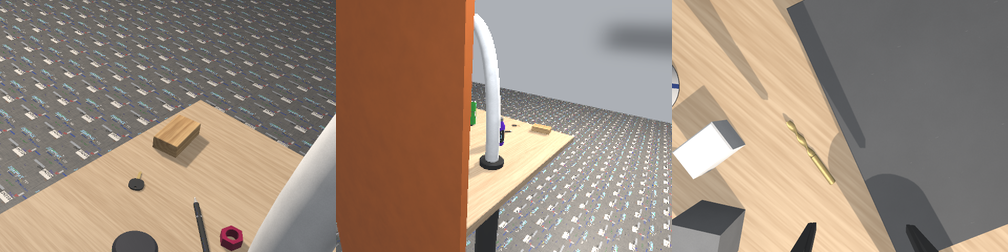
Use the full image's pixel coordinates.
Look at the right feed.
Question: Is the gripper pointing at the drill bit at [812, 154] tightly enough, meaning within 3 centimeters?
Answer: no

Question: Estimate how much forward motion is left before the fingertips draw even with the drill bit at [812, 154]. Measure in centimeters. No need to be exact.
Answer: That'd be 6 centimeters.

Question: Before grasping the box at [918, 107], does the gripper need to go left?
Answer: no

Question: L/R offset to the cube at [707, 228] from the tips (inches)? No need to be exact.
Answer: Looks like 4 inches left.

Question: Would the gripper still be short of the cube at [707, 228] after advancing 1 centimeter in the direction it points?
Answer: yes

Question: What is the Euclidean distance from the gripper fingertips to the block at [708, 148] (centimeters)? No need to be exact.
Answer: Around 12 centimeters to the block at [708, 148].

